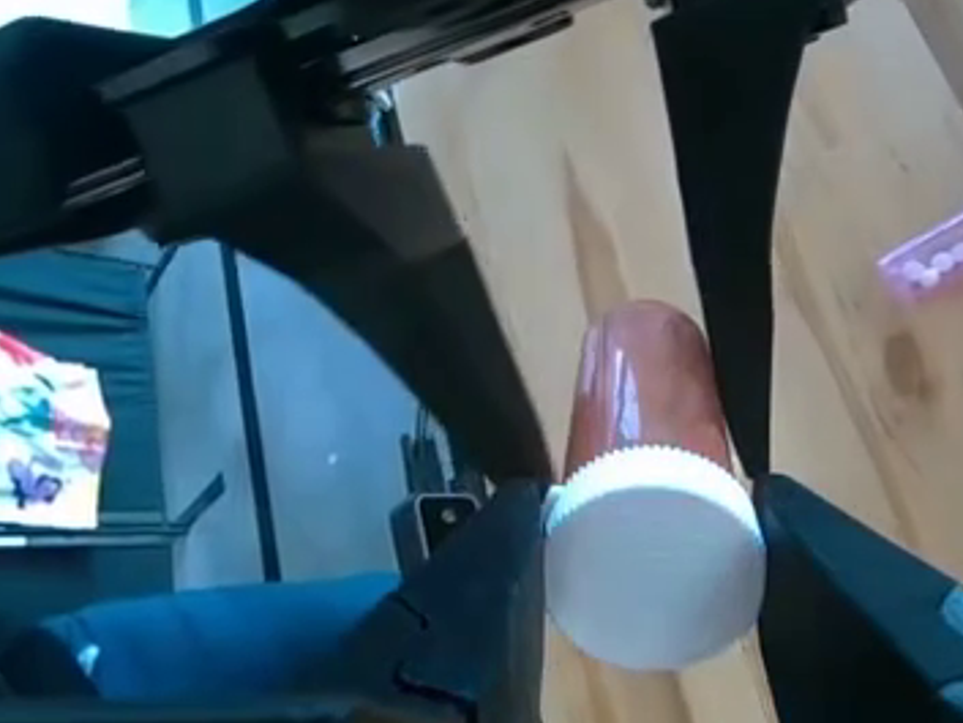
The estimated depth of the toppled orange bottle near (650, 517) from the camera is 4 in.
